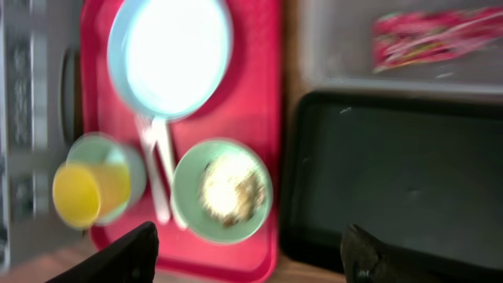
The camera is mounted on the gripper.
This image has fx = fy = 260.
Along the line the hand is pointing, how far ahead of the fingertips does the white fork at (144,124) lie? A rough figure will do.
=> About 268 mm
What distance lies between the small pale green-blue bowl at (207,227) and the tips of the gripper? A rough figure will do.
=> About 234 mm
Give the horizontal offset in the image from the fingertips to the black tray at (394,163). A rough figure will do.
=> Right by 155 mm
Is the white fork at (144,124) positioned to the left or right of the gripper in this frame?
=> Left
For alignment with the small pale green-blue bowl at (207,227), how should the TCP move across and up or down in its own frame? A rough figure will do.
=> Left by 52 mm / down by 155 mm
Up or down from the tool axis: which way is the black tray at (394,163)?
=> Down
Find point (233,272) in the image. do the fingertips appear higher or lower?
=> Higher
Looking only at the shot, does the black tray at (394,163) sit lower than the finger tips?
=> No
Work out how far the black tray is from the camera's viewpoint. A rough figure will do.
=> About 272 mm
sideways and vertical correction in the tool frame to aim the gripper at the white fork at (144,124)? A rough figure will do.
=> Left by 152 mm / down by 59 mm
